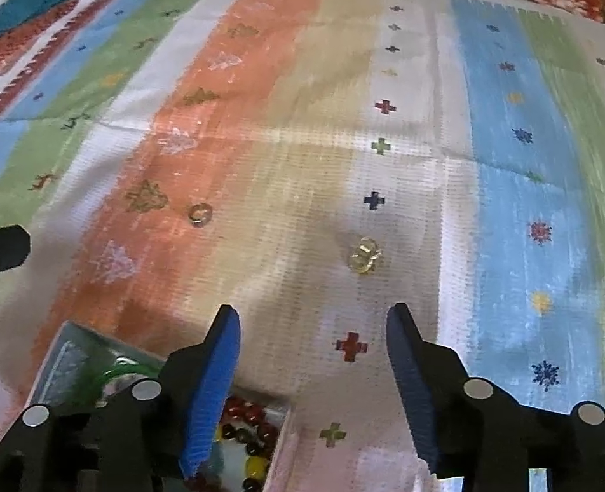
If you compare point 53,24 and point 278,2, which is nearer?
point 278,2

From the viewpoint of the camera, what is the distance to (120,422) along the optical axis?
71mm

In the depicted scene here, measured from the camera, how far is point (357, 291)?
26.4 cm

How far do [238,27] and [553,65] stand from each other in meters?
0.425

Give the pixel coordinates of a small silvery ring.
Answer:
(199,213)

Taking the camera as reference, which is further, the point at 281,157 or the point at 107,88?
the point at 107,88

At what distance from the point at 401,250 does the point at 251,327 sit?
119 millimetres

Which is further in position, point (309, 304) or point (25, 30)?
point (25, 30)

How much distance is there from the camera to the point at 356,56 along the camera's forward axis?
40.4 cm

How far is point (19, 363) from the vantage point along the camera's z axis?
0.235 metres

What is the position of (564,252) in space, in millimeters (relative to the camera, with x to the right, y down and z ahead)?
(211, 8, 265)

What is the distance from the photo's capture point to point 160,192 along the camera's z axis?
1.056 feet

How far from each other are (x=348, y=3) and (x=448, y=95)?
9.39 inches

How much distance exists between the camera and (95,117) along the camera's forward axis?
14.91 inches

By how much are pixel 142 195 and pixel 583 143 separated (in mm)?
441

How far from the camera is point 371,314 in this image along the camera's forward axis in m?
0.254

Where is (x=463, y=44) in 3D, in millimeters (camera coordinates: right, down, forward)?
(202, -253, 416)

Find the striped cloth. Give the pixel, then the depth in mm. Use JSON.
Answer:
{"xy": [542, 201], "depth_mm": 288}

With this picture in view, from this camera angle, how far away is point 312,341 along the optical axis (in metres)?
0.250
